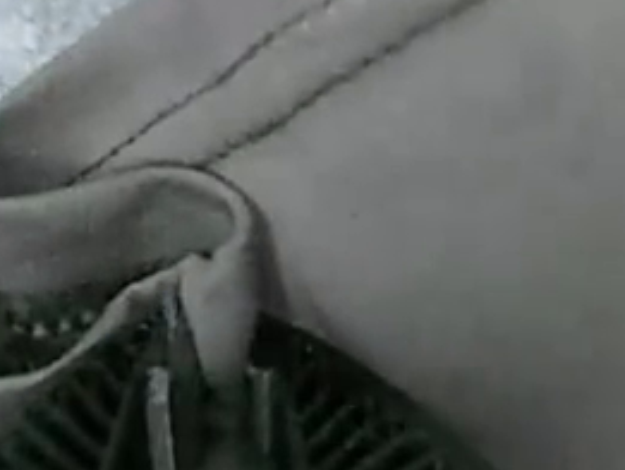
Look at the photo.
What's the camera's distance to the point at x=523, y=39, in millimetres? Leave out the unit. 117
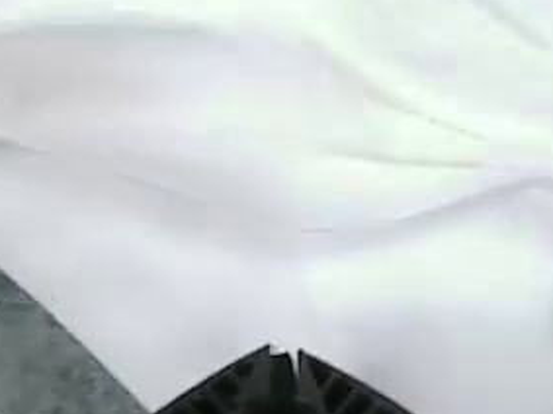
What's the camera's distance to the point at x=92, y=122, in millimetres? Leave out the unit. 159
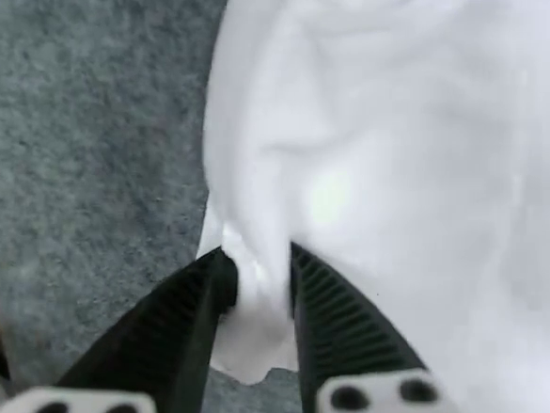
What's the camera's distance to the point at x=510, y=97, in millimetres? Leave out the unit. 94
